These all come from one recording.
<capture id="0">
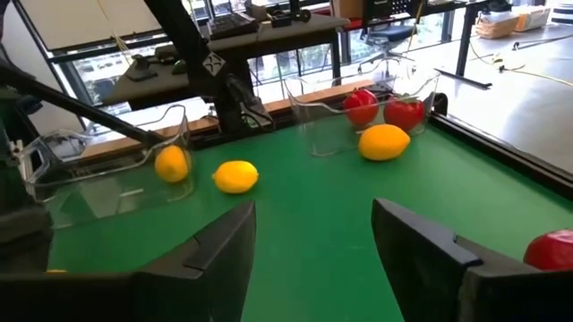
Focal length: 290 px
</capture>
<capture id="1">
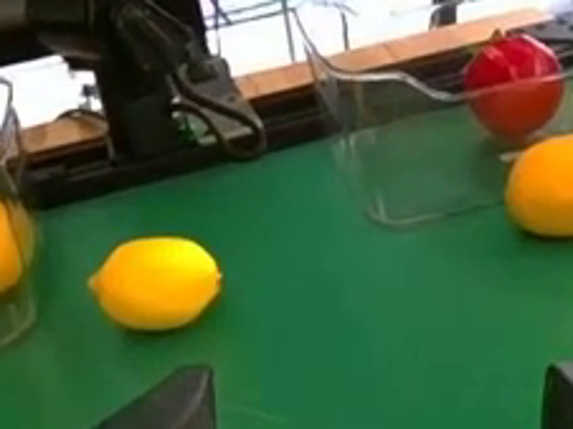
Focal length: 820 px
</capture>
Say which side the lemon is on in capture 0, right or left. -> Right
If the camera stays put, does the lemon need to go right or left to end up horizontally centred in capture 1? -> Right
